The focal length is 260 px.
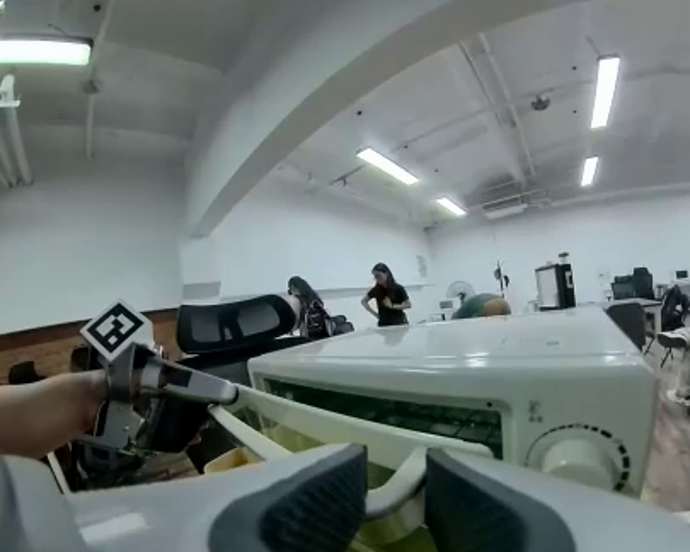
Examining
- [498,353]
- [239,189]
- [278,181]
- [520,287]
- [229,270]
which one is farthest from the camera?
[520,287]

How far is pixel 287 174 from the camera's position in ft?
12.450

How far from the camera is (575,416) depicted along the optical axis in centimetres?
7.7

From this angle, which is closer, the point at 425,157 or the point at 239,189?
the point at 239,189

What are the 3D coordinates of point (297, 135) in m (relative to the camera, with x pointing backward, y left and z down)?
(-1.549, 0.309, -0.863)

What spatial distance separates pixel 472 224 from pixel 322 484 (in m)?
6.466

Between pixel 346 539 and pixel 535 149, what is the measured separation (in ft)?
17.536

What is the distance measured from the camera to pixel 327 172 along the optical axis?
4.078 m

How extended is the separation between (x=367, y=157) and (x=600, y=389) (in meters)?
3.379

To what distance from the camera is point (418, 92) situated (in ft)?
8.776

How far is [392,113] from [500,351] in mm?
3580

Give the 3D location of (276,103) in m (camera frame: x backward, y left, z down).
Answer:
(-1.477, 0.437, -1.051)

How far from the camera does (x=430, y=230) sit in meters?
6.223

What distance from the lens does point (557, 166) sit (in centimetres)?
393.9

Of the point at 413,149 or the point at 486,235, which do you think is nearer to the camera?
the point at 413,149

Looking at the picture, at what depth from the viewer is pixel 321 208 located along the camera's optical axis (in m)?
4.176

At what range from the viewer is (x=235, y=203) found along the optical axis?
2.291 metres

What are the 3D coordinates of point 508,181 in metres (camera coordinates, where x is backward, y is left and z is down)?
(-4.658, -3.306, -2.120)

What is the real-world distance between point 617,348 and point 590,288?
20.021 ft

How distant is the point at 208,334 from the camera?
0.711 m

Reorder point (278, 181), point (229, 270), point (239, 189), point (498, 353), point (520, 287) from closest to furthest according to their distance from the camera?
point (498, 353)
point (239, 189)
point (229, 270)
point (278, 181)
point (520, 287)

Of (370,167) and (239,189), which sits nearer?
(239,189)

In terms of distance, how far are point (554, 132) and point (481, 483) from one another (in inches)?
196.91
